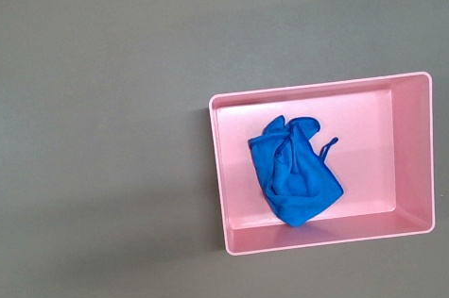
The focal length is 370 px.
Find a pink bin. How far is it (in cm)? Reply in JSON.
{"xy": [408, 153], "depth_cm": 59.5}
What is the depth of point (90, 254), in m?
0.658
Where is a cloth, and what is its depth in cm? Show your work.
Position in the image: (292, 174)
Opposite edges: (278, 116), (321, 212)
Span in the image = √((321 − 278)² + (212 − 116)²) = 105 px
Physical span ≈ 18.0 cm
Depth = focal length × physical span ÷ span in the image = 370 × 18.0 ÷ 105 = 63.4 cm
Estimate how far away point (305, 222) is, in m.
0.649
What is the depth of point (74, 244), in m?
0.655
